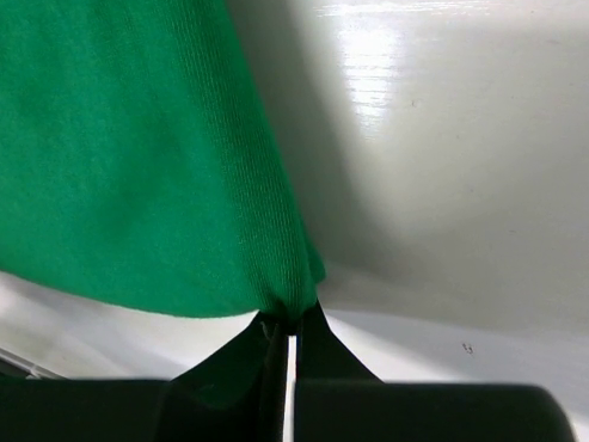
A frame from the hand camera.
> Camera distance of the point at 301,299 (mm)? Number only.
124
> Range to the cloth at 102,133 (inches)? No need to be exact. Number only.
5
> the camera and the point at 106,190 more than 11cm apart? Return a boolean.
True
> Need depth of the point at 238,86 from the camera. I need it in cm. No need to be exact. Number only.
10
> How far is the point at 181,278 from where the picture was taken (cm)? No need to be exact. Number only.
15
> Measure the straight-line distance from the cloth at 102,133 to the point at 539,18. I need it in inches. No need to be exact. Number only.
4
